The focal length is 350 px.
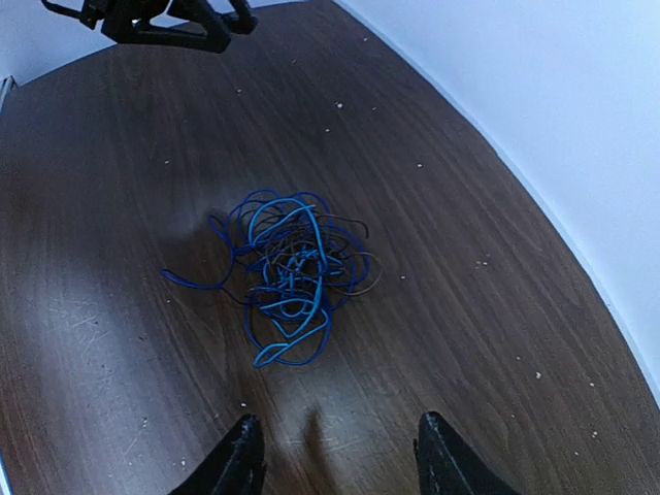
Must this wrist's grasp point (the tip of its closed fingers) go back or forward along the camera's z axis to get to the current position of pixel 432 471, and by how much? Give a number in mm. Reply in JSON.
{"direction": "back", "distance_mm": 17}

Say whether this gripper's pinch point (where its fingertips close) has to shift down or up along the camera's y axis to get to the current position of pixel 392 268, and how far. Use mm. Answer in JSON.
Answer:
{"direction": "up", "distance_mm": 31}

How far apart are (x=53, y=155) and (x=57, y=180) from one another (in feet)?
0.180

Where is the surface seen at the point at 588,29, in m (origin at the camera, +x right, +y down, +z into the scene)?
(0.291, -0.248, 0.274)

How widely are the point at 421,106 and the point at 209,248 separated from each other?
356mm

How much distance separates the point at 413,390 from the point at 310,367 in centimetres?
9.4

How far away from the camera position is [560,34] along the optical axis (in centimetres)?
30.9

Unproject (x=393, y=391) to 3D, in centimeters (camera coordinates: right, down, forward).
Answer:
(5.1, 12.8, 28.7)

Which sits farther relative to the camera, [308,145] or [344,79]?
[344,79]

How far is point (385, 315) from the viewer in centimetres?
32.1

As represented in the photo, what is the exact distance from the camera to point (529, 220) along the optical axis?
40.3 cm

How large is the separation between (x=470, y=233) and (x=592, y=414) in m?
0.262

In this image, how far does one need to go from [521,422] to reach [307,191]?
330mm

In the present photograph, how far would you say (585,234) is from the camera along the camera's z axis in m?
0.389

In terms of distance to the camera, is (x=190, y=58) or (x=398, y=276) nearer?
(x=398, y=276)

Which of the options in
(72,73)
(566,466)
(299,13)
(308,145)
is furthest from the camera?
(299,13)

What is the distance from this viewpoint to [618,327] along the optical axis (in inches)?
13.64

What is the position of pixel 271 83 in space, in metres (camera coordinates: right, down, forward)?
(-0.091, -0.233, 0.461)

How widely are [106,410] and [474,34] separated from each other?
639 millimetres

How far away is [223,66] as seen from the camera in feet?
1.546

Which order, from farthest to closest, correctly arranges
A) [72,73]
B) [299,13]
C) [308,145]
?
[299,13], [72,73], [308,145]

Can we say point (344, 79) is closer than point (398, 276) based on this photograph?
No

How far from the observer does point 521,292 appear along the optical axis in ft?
1.152

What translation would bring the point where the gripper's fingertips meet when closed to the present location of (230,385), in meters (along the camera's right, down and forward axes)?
(-0.090, 0.064, 0.180)

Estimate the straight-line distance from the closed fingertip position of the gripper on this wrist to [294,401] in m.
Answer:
0.200

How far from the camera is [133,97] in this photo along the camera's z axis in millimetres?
421

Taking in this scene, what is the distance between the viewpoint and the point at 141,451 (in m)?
0.230
